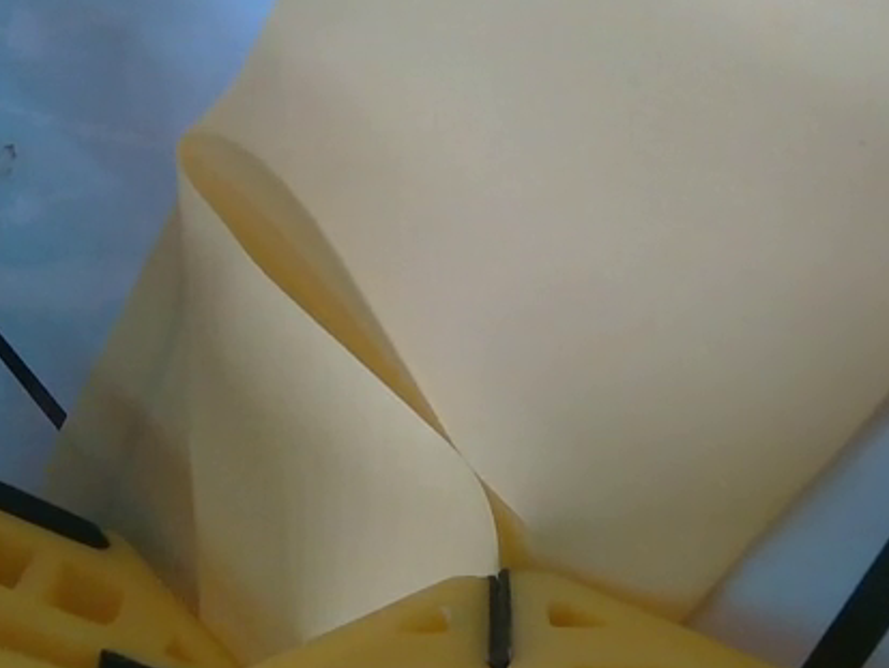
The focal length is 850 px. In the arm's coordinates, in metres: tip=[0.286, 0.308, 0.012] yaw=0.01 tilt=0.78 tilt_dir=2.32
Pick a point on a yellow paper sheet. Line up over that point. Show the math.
Yellow paper sheet: pixel (664, 97)
Spot straight below the gripper: (518, 616)
Gap right in the image ≈ 0.021 m
Gap up in the image ≈ 0.055 m
Image right, in the arm's axes = (cos(yaw), sin(yaw)) = (cos(0.01), sin(0.01)) = (1.000, 0.010)
Image up, in the arm's axes = (-sin(yaw), cos(yaw)) = (-0.010, 1.000)
Move = gap right × image right + gap up × image up = 0.021 × (1.000, 0.010) + 0.055 × (-0.010, 1.000) = (0.020, 0.055) m
New position = tip + move = (0.286, 0.308) + (0.020, 0.055) = (0.306, 0.363) m
Length of the move = √(0.020² + 0.055²) = 0.059 m
Already lined up (within 0.02 m)? 0.059 ≥ 0.02, so no
